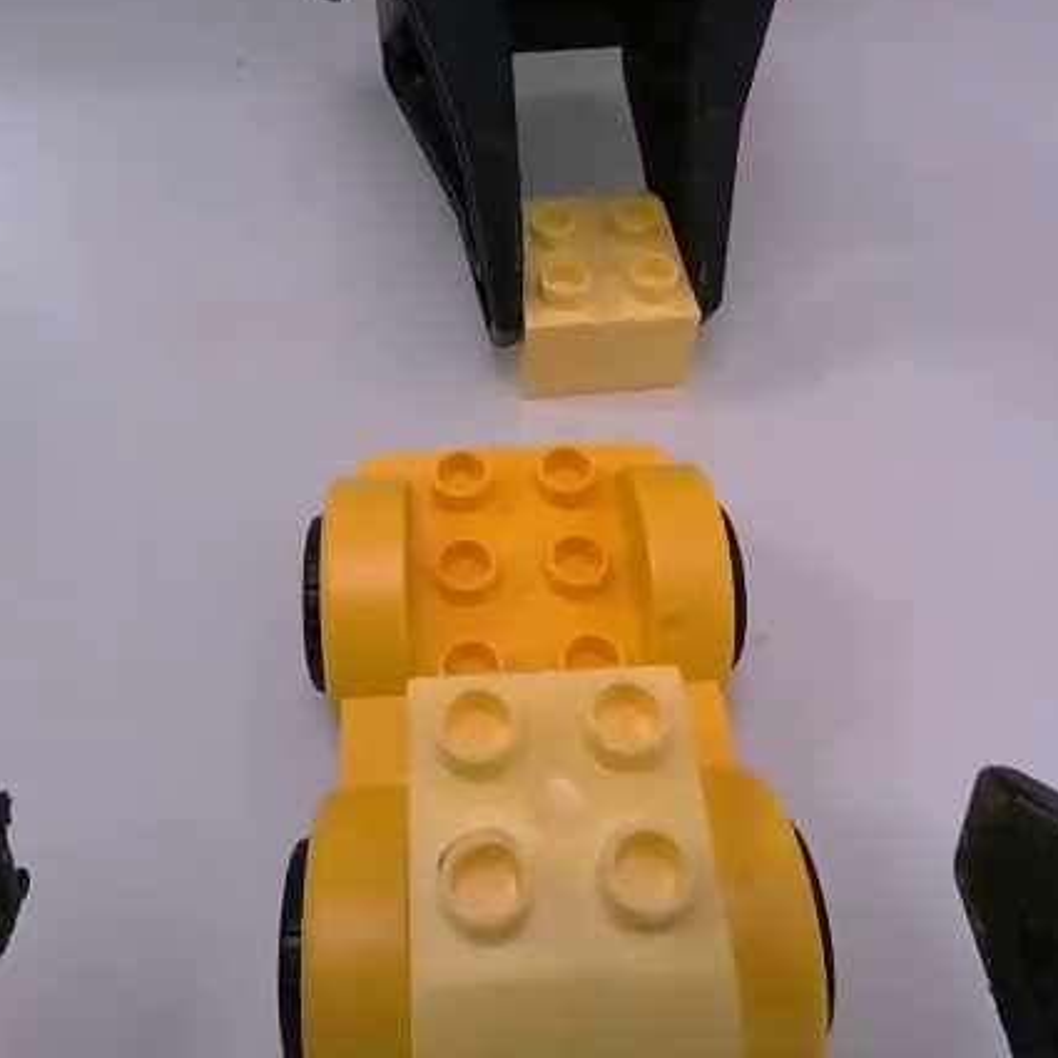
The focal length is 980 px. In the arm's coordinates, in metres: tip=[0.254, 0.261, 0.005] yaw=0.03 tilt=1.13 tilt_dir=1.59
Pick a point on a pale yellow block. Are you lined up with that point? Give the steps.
Pale yellow block: pixel (563, 862)
Where the gripper would land, going straight down: (485, 850)
Gap right in the picture ≈ 0.008 m
Gap up in the picture ≈ -0.001 m
Picture right, in the arm's axes = (cos(yaw), sin(yaw)) = (cos(0.03), sin(0.03)) = (1.000, 0.030)
Picture up, in the arm's axes = (-sin(yaw), cos(yaw)) = (-0.030, 1.000)
Move = gap right × picture right + gap up × picture up = 0.008 × (1.000, 0.030) + (-0.001) × (-0.030, 1.000) = (0.008, -0.001) m
Goal = tip + move = (0.254, 0.261) + (0.008, -0.001) = (0.262, 0.260) m
Length of the move = √(0.008² + (-0.001)²) = 0.008 m
Lined up (within 0.02 m)? 0.008 < 0.02, so yes
